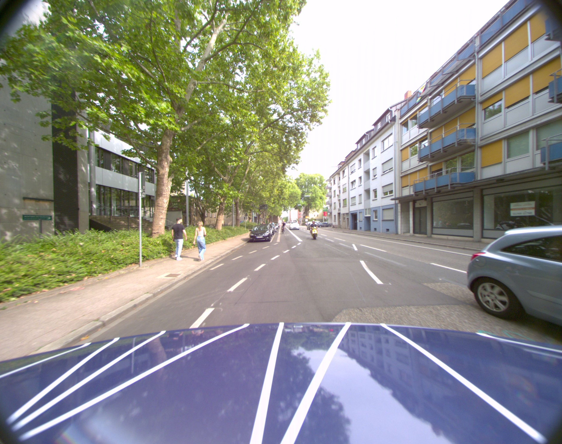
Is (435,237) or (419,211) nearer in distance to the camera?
(435,237)

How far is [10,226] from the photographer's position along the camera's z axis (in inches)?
371

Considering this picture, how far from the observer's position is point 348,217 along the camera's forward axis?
38.1 meters

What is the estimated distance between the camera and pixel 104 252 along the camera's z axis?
624cm

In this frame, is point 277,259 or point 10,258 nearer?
point 10,258

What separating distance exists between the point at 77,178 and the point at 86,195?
1.23 meters

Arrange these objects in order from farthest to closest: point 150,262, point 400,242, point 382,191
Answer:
point 382,191
point 400,242
point 150,262

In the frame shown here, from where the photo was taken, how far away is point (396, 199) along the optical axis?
64.5 ft

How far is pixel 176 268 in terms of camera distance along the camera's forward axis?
722 cm

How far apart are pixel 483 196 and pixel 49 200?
25.5 m

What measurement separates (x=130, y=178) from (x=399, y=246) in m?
28.4

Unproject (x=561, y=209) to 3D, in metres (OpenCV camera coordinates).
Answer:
(12.34, -0.65, 8.71)

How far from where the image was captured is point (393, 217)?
72.6ft

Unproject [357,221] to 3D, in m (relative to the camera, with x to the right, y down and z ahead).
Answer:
(12.31, -0.40, 32.10)

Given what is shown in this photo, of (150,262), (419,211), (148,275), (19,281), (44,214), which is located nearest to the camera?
(19,281)

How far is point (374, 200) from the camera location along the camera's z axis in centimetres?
2613

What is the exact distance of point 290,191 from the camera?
5079 cm

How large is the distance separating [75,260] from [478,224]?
63.9 feet

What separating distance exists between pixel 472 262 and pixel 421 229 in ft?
56.0

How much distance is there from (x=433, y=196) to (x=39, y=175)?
2578 cm

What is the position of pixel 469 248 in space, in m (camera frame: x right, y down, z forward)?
(3.33, 0.44, 3.50)

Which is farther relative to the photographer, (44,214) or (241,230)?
(241,230)

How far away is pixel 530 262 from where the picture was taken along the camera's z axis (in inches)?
126
